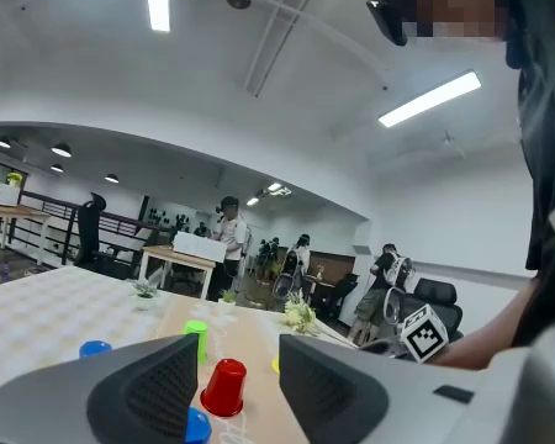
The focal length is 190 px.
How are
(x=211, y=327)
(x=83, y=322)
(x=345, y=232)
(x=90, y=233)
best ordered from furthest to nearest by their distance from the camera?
(x=345, y=232) > (x=90, y=233) > (x=211, y=327) > (x=83, y=322)

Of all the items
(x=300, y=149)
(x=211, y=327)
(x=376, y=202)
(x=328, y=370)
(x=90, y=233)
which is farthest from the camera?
(x=376, y=202)

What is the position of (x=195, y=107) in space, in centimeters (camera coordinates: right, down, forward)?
(-113.8, -174.5, 242.7)

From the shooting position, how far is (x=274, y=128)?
114.31 inches

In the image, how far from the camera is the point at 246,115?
8.963 feet

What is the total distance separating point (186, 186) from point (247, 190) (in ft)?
5.455

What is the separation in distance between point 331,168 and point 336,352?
3.471 metres

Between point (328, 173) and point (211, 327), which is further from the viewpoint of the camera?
point (328, 173)

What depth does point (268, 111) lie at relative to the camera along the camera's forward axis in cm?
288.9

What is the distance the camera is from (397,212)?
3.225 meters

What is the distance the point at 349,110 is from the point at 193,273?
388.1 cm

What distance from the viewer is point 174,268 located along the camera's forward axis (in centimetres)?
293.0

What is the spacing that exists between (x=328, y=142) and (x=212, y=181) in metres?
3.093

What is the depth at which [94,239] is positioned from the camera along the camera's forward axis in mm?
1328

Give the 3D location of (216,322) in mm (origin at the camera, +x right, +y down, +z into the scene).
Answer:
(-193, 331, 533)

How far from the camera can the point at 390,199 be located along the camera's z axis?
3429 mm

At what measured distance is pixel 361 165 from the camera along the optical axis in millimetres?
3611

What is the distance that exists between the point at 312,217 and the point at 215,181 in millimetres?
2855

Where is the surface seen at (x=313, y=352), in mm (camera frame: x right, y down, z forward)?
(22, 70, 88)

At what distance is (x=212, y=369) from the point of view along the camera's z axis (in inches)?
11.71

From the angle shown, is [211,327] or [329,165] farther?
[329,165]

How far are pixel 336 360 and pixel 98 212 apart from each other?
2367mm

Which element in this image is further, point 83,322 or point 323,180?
point 323,180
